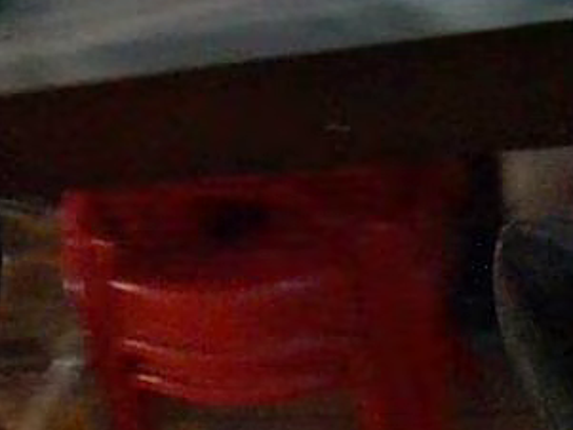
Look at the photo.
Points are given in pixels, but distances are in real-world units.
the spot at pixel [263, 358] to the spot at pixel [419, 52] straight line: 352mm
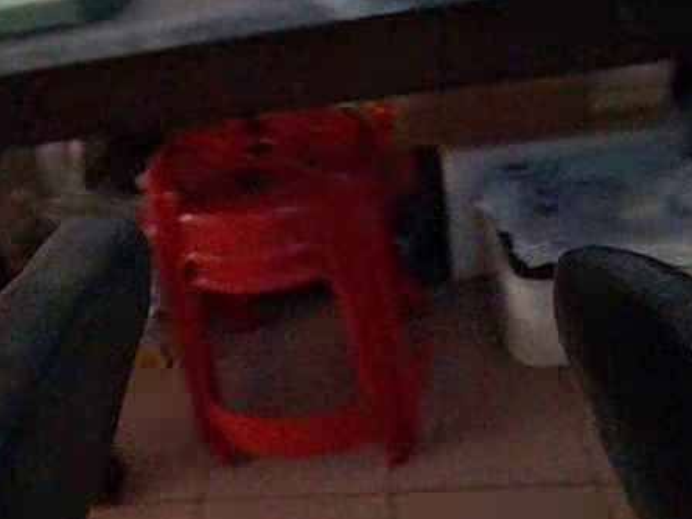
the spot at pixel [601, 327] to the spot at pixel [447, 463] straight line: 906mm
